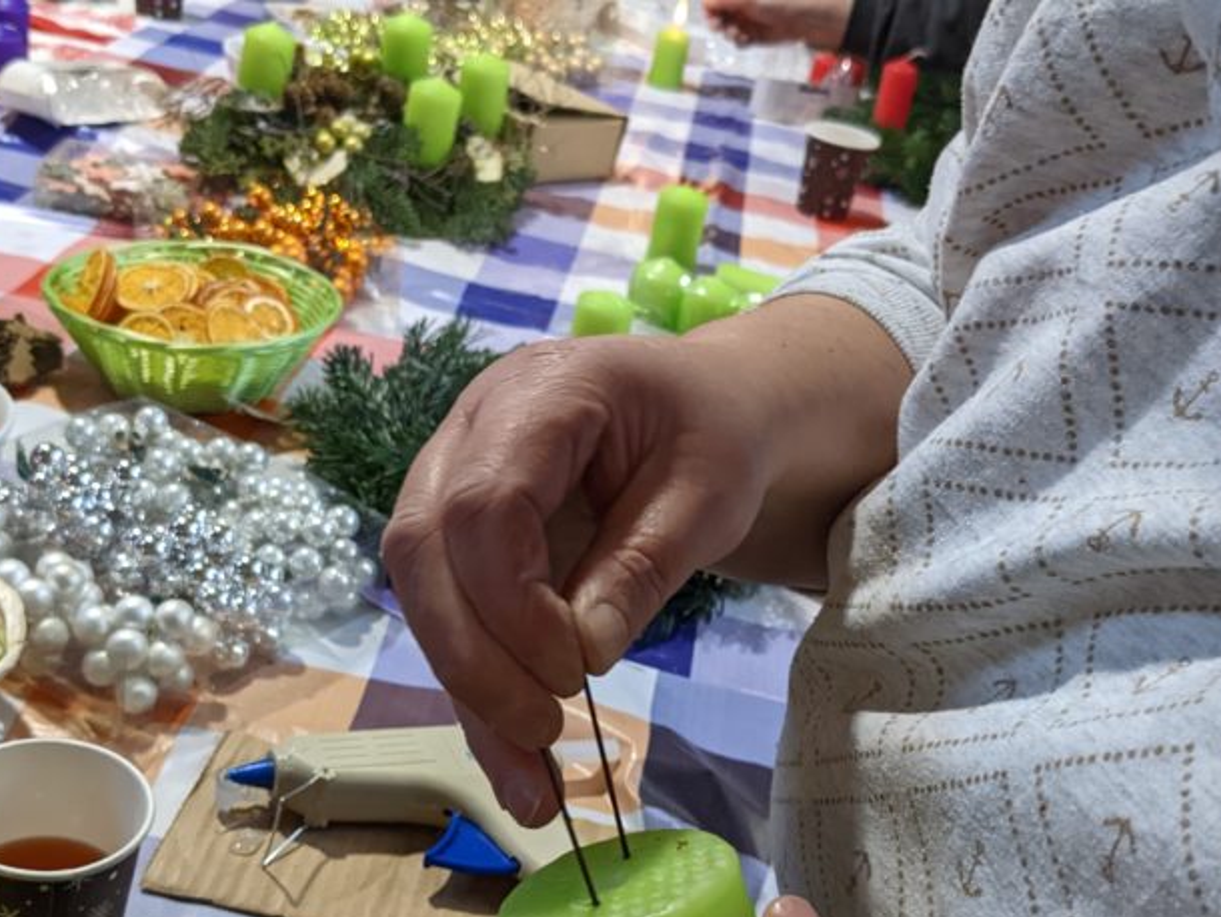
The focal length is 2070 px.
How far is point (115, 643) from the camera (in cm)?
87.6
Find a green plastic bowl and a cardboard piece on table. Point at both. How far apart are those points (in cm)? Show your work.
Green plastic bowl: pixel (199, 359), depth ~ 108.4 cm
Cardboard piece on table: pixel (331, 875), depth ~ 81.6 cm
Difference across the image ~ 24.9 cm
Depth difference = 108.4 - 81.6 = 26.8 cm
Total distance = sqrt(difference across the image**2 + depth difference**2) = sqrt(24.9**2 + 26.8**2) = 36.6 cm
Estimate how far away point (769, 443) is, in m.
0.730
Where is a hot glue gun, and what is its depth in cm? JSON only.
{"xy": [403, 795], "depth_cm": 83.1}
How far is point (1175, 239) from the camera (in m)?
0.634
